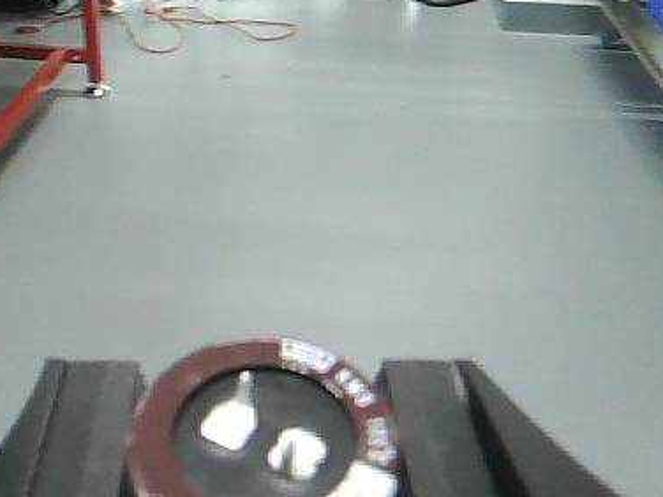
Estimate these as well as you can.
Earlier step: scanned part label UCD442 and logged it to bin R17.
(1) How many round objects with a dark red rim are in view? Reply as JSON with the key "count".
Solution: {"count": 1}
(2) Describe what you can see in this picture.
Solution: A round object with a dark red, printed rim and a black center is between two dark gripper fingers, above a grey floor with a red metal frame and an orange cord in the background.
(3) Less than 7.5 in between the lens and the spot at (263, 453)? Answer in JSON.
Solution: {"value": true}
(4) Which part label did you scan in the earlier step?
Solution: The part label I scanned was UCD442.
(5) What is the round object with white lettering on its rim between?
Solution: Your two gripper fingers
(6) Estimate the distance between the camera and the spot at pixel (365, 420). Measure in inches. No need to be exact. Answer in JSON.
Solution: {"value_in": 4}
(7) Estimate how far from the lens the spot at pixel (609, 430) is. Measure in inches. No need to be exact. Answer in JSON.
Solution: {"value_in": 66}
